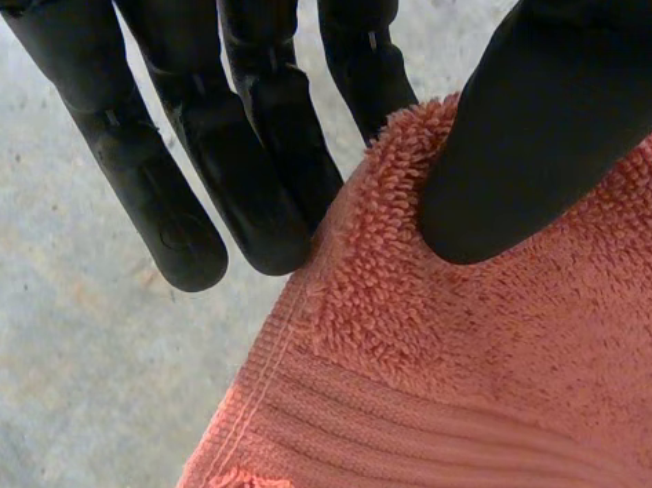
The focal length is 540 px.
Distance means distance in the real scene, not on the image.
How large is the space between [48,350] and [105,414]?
8.3 centimetres

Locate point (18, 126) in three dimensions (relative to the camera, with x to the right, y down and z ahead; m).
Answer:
(-0.308, -0.118, 0.556)

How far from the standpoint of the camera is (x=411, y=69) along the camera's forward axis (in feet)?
2.048

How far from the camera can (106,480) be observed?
0.513 metres

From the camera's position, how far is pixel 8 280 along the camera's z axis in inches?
20.91

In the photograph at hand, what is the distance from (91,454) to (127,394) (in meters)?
0.065

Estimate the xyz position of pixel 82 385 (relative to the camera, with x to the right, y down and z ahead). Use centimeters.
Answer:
(-23.8, 13.9, 52.4)

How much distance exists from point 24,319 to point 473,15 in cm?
59.0

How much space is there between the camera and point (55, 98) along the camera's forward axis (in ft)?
1.857

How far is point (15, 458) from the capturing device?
1.660 ft

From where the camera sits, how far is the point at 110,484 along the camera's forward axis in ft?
1.681

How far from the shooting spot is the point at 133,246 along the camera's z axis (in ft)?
1.811

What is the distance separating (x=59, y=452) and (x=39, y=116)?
33.5 centimetres

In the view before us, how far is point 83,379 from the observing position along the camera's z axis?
1.723 feet

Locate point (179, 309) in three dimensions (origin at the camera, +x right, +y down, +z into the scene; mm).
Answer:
(-147, 67, 547)

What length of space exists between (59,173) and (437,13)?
17.75 inches

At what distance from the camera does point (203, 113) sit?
130 mm

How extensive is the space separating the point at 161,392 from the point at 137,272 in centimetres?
12.3

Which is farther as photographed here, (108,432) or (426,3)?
(426,3)
